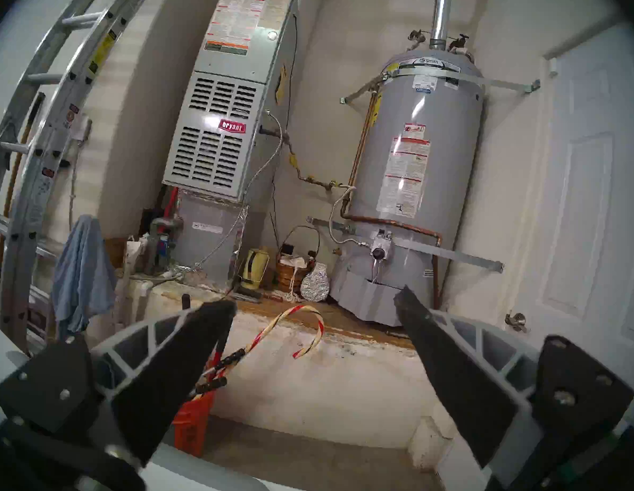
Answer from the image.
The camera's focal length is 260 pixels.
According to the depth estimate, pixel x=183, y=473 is 0.229 metres from the camera.
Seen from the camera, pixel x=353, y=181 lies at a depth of 1.445 metres.
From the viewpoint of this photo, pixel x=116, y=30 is 0.771 metres away.
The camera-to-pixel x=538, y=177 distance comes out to 0.936 metres.
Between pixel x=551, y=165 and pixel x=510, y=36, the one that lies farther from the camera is pixel x=510, y=36.
